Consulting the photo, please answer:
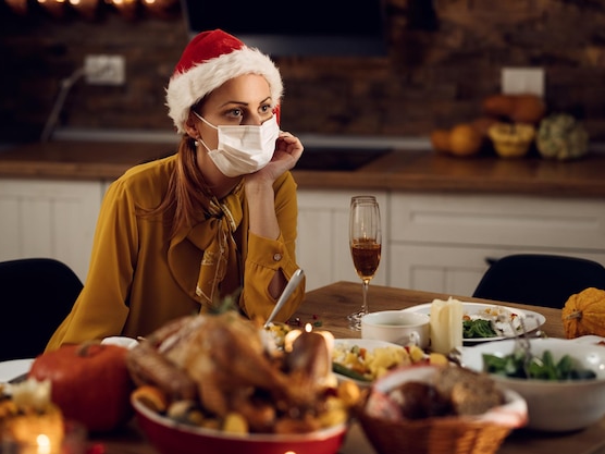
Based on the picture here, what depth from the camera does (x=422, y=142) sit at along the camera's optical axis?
3.93 metres

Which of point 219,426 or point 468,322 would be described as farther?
point 468,322

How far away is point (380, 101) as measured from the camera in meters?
3.95

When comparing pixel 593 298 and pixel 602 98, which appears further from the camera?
pixel 602 98

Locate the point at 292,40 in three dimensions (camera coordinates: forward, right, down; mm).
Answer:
(3873, -38, -680)

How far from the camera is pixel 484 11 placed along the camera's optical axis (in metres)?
3.79

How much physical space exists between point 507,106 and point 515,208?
0.57m

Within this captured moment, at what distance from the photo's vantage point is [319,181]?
3.38 m

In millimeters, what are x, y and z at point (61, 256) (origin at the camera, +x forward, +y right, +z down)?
(3699, -843, 103)

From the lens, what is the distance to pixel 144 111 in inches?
164

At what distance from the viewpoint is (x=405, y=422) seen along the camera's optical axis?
48.3 inches

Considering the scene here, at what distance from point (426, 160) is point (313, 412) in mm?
2487

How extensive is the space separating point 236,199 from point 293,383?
1.11 metres

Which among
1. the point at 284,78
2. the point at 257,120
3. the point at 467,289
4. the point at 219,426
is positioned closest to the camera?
the point at 219,426

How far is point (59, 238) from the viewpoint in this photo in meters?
3.69

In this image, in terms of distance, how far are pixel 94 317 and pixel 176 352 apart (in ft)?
2.61

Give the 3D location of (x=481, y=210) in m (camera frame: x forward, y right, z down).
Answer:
(3.30, 0.56, -0.05)

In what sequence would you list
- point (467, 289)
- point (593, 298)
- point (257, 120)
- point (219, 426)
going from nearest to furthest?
point (219, 426), point (593, 298), point (257, 120), point (467, 289)

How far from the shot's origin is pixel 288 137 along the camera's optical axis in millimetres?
2320

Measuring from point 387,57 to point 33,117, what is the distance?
1478mm

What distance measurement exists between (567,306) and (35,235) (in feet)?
7.63

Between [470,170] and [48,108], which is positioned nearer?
[470,170]

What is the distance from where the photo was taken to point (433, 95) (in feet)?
12.8
